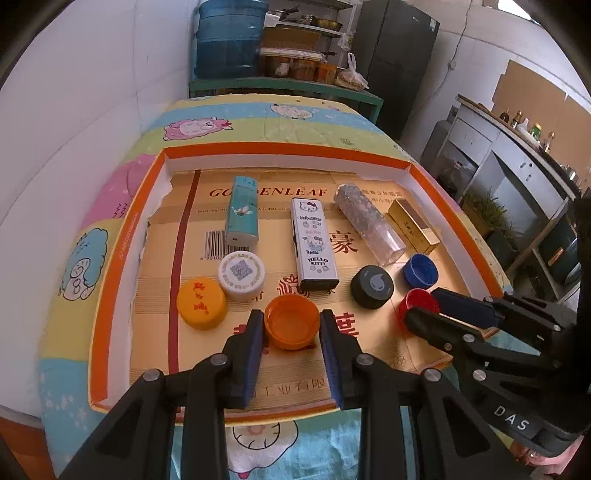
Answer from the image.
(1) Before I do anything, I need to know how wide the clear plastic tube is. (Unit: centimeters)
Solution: 2.5 cm
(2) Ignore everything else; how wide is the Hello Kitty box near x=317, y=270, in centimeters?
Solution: 2.6 cm
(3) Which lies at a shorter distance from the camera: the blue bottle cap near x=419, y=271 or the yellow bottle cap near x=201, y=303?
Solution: the yellow bottle cap
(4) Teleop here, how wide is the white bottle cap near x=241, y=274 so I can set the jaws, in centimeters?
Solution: 2.8 cm
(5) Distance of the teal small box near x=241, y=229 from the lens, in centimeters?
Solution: 14.7 cm
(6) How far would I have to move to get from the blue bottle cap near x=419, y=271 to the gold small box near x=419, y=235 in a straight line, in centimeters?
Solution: 3.7 cm
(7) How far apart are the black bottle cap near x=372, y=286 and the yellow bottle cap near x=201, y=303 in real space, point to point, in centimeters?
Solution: 10.7 cm
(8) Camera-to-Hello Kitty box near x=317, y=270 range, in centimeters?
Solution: 14.2 cm
